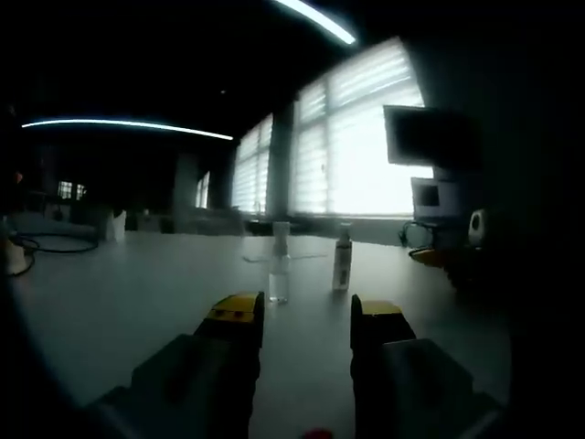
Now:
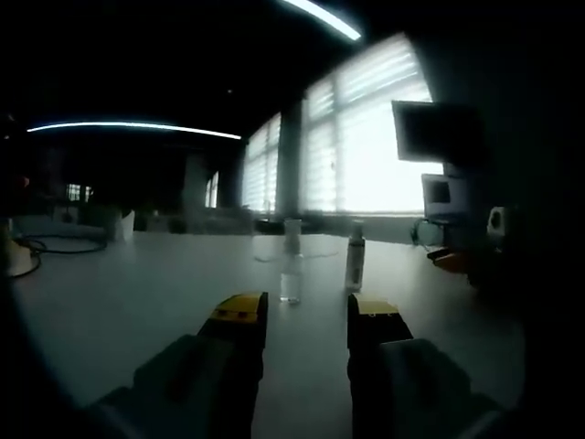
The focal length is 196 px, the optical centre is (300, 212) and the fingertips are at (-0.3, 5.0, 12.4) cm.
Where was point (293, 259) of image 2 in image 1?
[281, 259]
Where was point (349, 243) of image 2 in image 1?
[337, 245]
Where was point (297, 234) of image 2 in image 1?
[285, 236]
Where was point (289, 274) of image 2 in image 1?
[277, 275]
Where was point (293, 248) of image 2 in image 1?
[281, 249]
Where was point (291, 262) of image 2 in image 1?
[278, 262]
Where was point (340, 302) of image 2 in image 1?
[328, 302]
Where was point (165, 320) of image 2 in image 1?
[159, 320]
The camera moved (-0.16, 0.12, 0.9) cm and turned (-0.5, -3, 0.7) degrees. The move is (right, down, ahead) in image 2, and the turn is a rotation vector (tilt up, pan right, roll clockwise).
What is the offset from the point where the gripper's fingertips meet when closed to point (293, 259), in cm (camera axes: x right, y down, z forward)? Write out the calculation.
In image 1: (281, 259)
Lens distortion: small
Corrected for the turn = (281, 259) rotated by (0.5, 3, -0.7) degrees = (292, 257)
Parallax in y = 257 - 259 = -2 px, too small to triangulate
Depth ≈ 27.2 cm
Right of the camera = (x - centre x) × depth / focal length = (293 - 300) × 27.2 / 196 = -1.0 cm
Down from the camera = (y - centre y) × depth / focal length = (259 - 212) × 27.2 / 196 = 6.5 cm
Offset = (right, down, depth) - fingertips = (-1.0, 6.5, 27.2) - (-0.3, 5.0, 12.4) = (-0.7, 1.5, 14.8) cm
Between the fingers? no
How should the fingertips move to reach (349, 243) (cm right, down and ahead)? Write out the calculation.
In image 1: (337, 245)
Lens distortion: small
Corrected for the turn = (337, 245) rotated by (0.5, 3, -0.7) degrees = (348, 243)
Parallax in x = 348 - 349 = -1 px, too small to triangulate
Depth ≈ 32.5 cm
Right of the camera ≈ 8.5 cm
Down from the camera ≈ 5.3 cm
Offset = (right, down, depth) - fingertips = (8.5, 5.3, 32.5) - (-0.3, 5.0, 12.4) = (8.8, 0.3, 20.1) cm
Between the fingers? no
